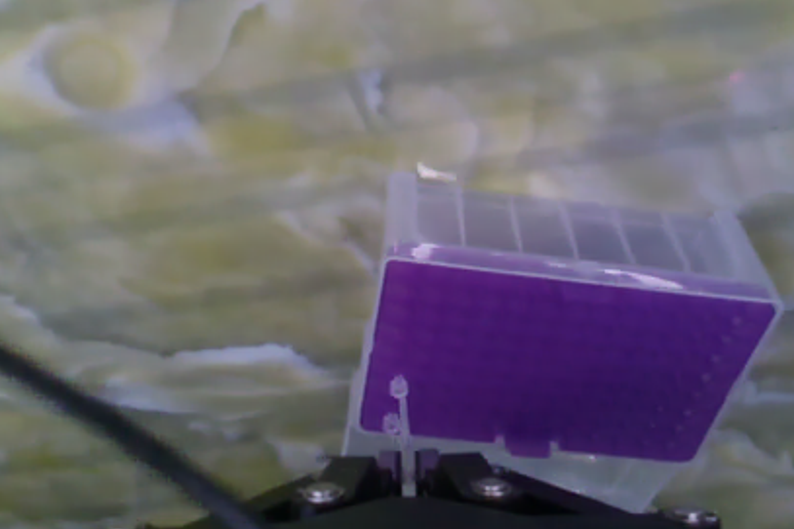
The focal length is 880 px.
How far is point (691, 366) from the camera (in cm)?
28.4
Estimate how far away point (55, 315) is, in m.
0.331
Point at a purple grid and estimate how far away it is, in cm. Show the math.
Position in the image: (594, 367)
Edge pixels: (374, 348), (728, 388)
Size in pixels = √((728 - 374)² + (388 - 348)²) = 356 px
True size ≈ 11.7 cm
Depth = focal length × true size / size in pixels = 880 × 11.7 / 356 = 28.9 cm
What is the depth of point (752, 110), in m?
0.276
